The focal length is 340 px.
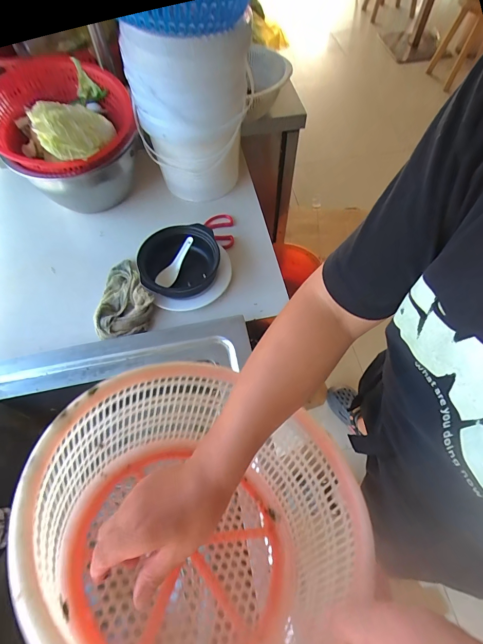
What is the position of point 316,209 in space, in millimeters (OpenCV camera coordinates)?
(376, -565, 1716)

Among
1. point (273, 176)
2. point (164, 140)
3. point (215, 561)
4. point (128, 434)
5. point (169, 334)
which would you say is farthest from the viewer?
point (273, 176)

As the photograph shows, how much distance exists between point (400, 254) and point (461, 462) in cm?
17.2

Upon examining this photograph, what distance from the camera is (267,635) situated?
0.34 m

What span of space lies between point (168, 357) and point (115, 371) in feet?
0.31

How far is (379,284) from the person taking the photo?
0.31m

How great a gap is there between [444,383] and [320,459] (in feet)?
0.57

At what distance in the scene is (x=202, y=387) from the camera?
444 mm

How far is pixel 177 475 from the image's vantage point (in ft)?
1.08

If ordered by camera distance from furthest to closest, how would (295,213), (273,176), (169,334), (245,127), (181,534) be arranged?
(295,213), (273,176), (245,127), (169,334), (181,534)

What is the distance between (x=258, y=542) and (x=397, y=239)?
1.208ft

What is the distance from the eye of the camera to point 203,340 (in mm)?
629

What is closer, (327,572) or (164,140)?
(327,572)

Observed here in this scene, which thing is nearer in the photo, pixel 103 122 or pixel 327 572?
pixel 327 572

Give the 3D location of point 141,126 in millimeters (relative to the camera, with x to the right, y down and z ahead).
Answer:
(-218, -426, 743)

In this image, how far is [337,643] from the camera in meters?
0.24

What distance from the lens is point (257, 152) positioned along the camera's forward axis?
39.12 inches

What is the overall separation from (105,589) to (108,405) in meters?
0.17

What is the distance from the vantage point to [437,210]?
0.25 m

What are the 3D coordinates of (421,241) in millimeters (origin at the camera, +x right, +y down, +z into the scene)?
(141, -63, 268)

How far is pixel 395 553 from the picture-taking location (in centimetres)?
59.2

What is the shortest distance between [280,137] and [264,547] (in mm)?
1019

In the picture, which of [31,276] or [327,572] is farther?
[31,276]
